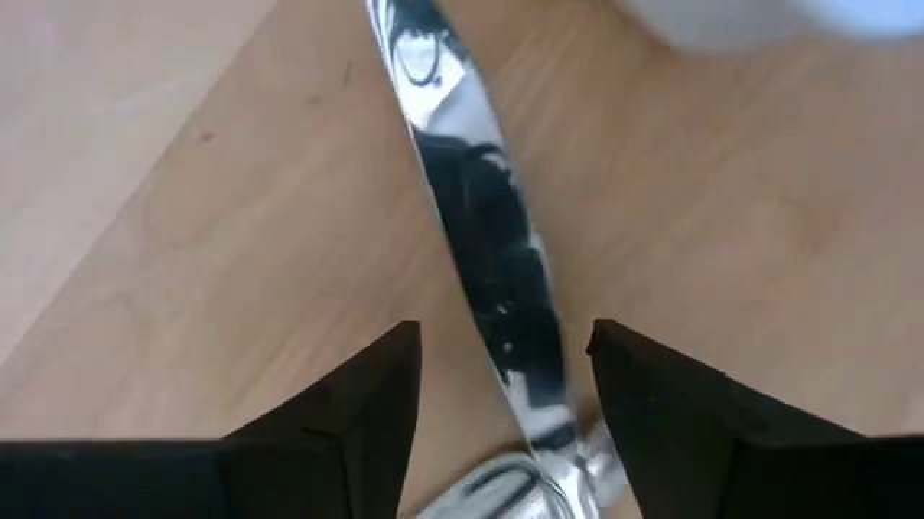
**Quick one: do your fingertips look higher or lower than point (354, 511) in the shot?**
Higher.

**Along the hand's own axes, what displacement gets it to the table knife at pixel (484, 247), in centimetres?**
0.6 cm to the left, 2.2 cm up, 0.5 cm forward.

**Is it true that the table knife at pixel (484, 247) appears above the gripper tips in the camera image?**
Yes.

